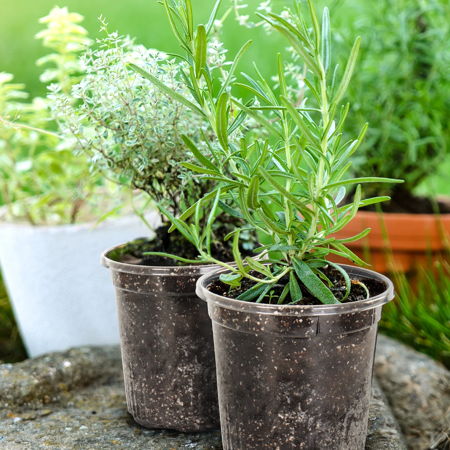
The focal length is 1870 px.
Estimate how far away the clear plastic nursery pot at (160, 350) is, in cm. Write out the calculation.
Edge pixels: (159, 265), (159, 427)
Physical span ≈ 10.3 cm
Span in the image = 427 − 265 = 162 px
Depth = focal length × physical span / span in the image = 1870 × 10.3 / 162 = 118.9 cm
